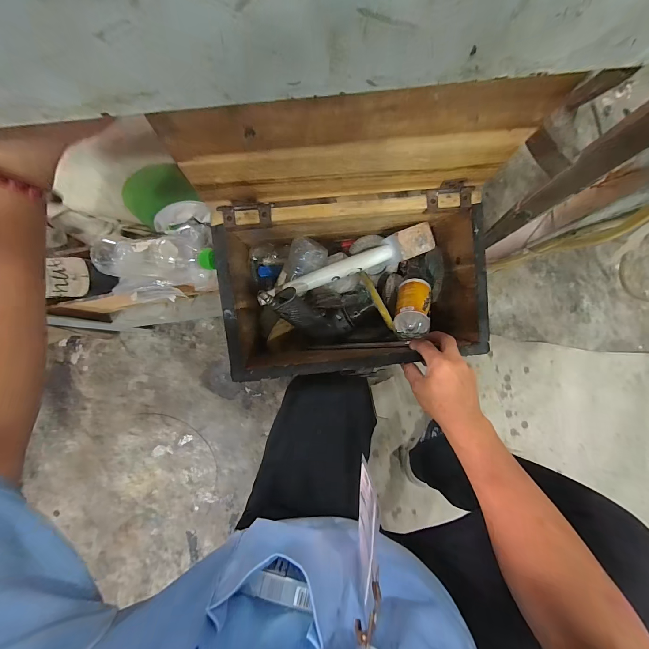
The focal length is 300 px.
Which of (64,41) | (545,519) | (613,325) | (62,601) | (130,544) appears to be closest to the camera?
(64,41)

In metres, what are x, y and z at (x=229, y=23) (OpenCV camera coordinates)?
(-0.030, -0.096, 0.095)

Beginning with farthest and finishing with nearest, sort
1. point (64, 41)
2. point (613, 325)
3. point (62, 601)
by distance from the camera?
point (613, 325) > point (62, 601) > point (64, 41)

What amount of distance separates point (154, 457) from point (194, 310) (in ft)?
1.261

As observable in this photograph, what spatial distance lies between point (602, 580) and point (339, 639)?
9.54 inches

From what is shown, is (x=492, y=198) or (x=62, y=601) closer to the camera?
(x=62, y=601)

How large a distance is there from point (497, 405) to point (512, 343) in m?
0.165

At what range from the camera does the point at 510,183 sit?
0.815 metres

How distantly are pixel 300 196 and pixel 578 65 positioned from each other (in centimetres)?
31.7

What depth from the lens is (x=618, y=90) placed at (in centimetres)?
82.5

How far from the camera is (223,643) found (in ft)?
0.615

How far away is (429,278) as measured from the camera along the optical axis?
1.826 ft

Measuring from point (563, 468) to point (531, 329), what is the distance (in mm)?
350

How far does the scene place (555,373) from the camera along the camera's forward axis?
76.8 cm

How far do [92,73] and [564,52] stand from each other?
0.590 feet

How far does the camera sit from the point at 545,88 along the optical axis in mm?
265

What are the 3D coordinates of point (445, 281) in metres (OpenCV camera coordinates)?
(0.201, -0.073, 0.497)

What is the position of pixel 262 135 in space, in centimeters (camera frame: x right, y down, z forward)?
(-6.0, -18.1, 28.5)

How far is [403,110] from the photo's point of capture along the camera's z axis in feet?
0.893

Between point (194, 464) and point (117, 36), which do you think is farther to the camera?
point (194, 464)

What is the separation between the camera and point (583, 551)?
28.1 cm

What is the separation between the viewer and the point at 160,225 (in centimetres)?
52.1

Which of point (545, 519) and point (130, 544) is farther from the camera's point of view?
point (130, 544)
